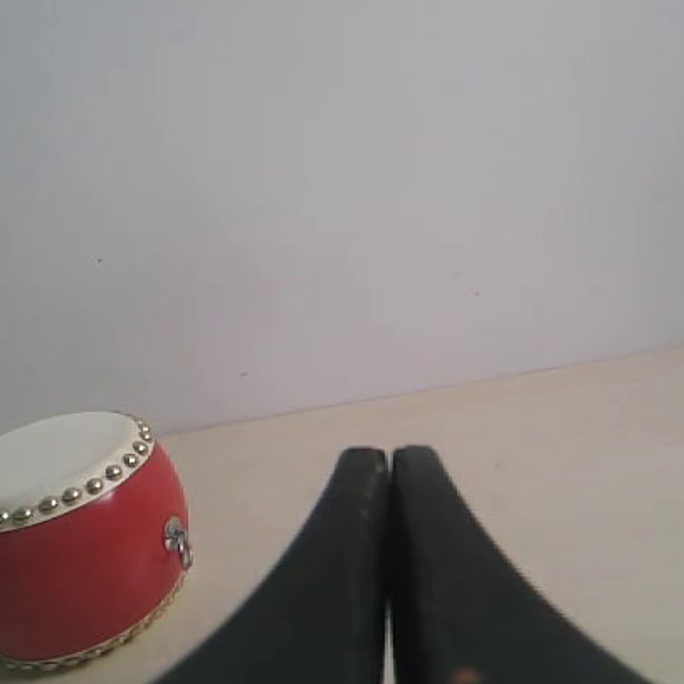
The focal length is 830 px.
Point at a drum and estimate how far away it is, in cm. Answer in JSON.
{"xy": [61, 547], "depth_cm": 42.3}
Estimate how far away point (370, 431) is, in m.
0.646
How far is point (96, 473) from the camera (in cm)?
44.0
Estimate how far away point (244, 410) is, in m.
0.691
